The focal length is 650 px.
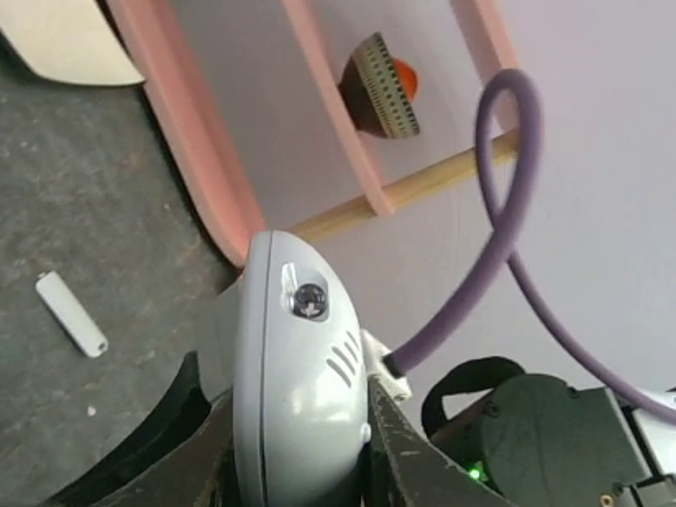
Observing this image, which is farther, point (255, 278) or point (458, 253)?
point (458, 253)

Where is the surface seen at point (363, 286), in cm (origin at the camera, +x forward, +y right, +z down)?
(87.8, 3.4, 4.6)

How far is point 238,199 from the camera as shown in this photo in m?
0.785

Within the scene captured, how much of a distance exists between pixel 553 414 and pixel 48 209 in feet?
1.198

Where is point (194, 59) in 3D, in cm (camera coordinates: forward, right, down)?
(84.5, -18.5, -24.7)

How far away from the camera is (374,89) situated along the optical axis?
0.650 metres

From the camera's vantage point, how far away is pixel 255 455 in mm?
93

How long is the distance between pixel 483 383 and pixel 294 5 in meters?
0.455

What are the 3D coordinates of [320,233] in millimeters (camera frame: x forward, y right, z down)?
(739, -20, -21)

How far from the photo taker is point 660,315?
0.810 m

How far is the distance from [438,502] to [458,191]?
0.803 metres

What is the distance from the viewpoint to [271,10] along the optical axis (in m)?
0.907

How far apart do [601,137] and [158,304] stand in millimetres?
591

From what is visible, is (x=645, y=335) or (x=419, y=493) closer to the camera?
(x=419, y=493)

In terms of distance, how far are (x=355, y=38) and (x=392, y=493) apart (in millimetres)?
867

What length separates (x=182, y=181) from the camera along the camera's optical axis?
2.340 feet

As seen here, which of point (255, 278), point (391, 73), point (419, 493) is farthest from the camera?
point (391, 73)

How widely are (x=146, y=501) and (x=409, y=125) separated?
0.619 metres

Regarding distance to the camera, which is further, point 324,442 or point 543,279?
point 543,279

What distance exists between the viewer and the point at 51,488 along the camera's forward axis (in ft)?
1.088

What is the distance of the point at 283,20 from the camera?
0.903m

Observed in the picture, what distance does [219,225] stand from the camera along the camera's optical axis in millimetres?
689

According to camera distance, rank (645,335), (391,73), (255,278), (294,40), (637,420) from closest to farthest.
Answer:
(255,278) < (637,420) < (391,73) < (645,335) < (294,40)
